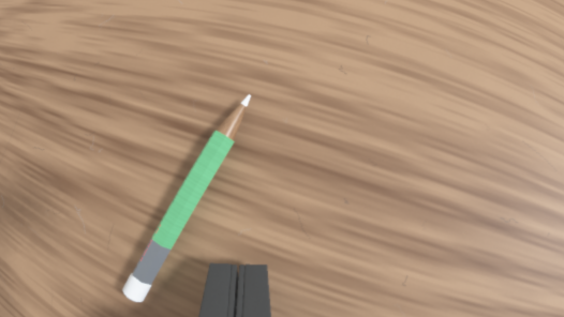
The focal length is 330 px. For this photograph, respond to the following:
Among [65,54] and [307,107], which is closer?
[307,107]

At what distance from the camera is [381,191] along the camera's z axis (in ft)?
0.431

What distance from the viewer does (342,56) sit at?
14.6cm

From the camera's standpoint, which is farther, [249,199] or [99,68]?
[99,68]

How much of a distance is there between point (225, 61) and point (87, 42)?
0.093 m

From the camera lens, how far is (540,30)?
0.456 ft

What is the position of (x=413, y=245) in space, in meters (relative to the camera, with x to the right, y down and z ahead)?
(0.053, 0.035, 0.125)

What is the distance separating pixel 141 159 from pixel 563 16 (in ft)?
0.827

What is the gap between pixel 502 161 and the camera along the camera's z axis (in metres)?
0.128

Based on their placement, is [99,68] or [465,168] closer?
[465,168]

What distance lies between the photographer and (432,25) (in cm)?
14.5

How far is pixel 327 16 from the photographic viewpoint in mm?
152

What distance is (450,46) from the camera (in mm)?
142

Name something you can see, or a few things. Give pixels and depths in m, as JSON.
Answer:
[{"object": "pencil", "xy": [183, 205], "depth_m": 0.129}]

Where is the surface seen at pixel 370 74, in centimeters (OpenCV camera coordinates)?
(4.0, -3.8, 14.3)

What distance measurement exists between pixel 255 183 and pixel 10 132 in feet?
0.540

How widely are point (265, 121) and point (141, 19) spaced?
97 millimetres

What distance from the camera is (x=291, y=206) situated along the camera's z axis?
0.134 m
